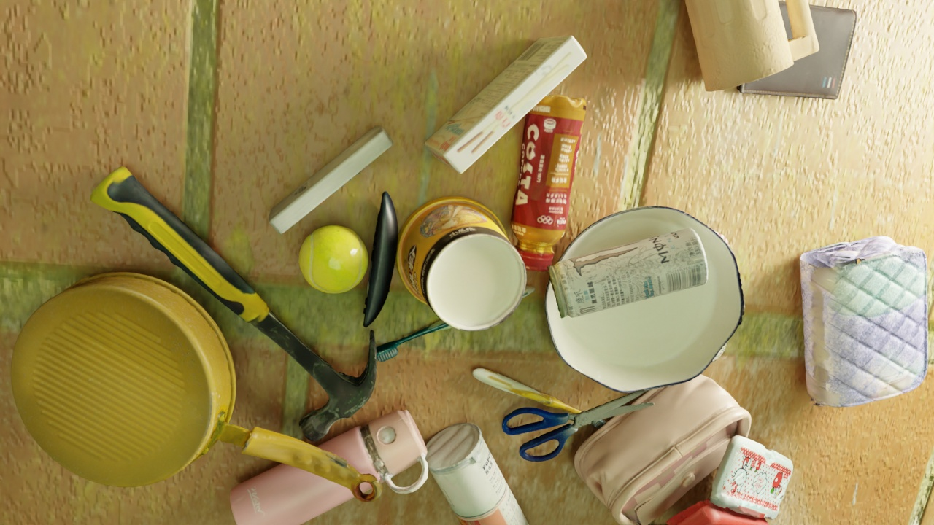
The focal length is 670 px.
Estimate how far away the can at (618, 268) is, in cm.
65.9
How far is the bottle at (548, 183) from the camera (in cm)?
67.4
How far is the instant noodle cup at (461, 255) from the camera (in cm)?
64.7
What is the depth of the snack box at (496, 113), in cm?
62.7
